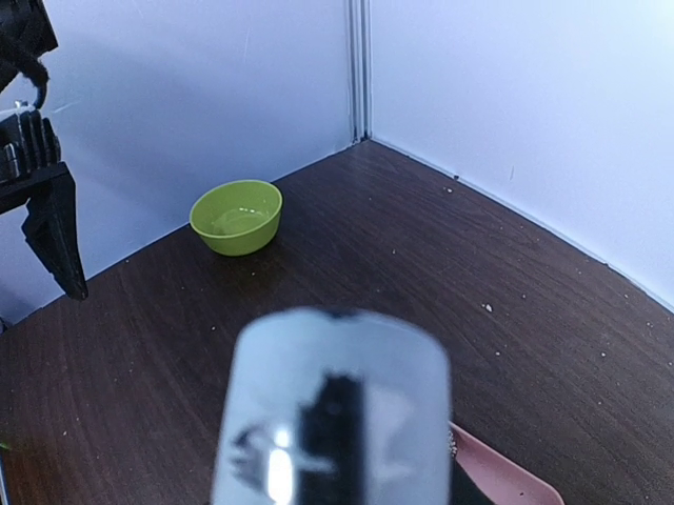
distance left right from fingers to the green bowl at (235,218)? left by 14.2 cm
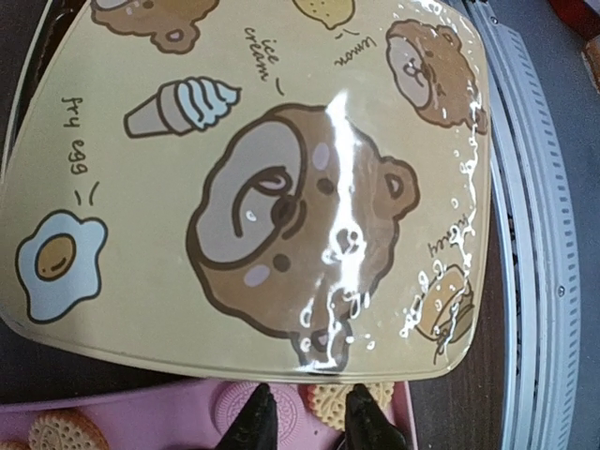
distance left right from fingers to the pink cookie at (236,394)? left by 3.6 cm
